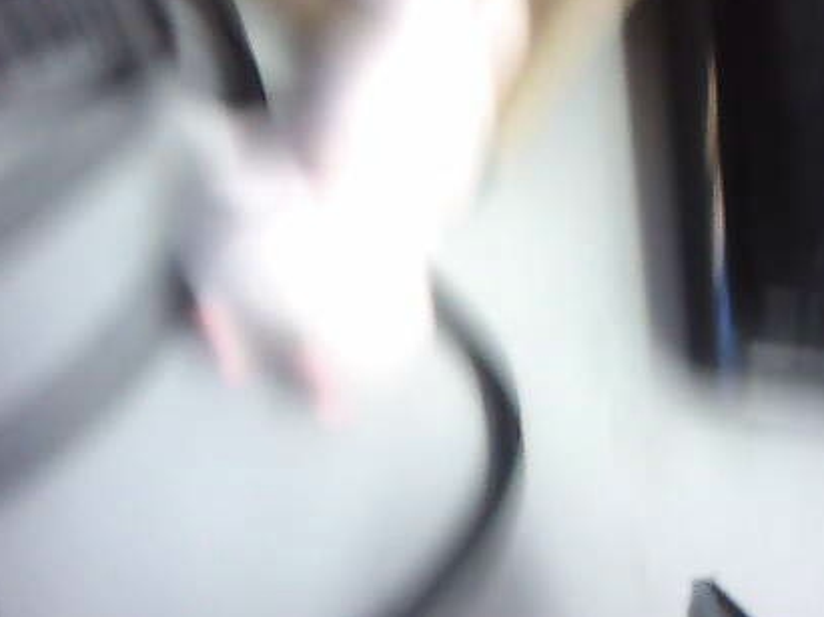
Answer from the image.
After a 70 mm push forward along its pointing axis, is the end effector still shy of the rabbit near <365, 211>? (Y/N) N
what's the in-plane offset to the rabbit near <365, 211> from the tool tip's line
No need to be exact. That's 1 mm to the right and 18 mm up.
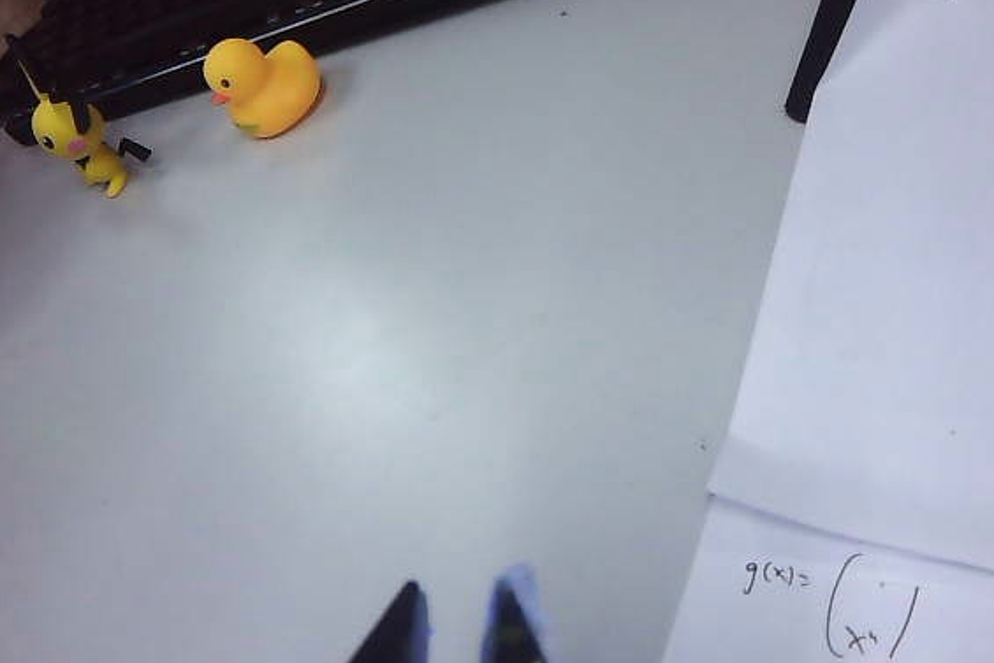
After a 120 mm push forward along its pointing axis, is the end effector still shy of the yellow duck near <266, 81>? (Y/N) Y
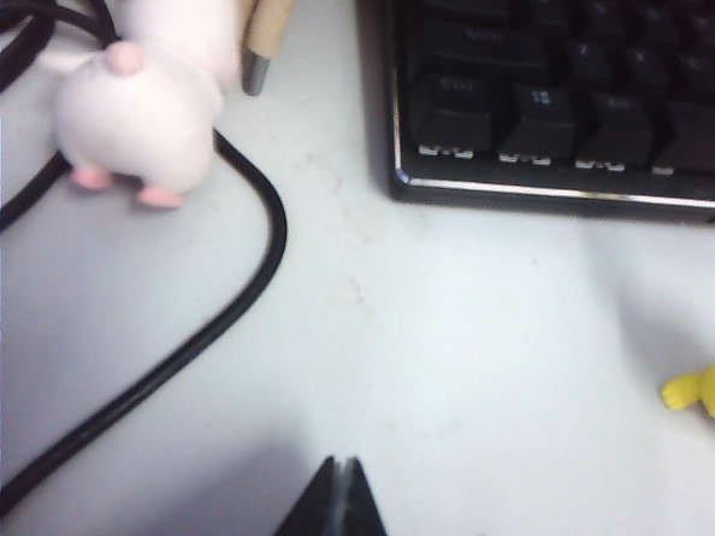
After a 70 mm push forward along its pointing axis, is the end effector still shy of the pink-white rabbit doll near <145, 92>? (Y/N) N
